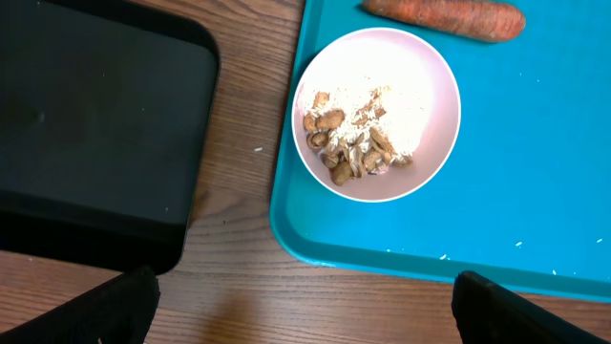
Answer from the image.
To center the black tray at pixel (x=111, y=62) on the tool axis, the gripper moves 6 inches to the left and 2 inches up.
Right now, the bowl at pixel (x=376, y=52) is 7 inches from the gripper tips.
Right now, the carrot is 9 inches from the gripper tips.
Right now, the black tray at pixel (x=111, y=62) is 9 inches from the gripper tips.
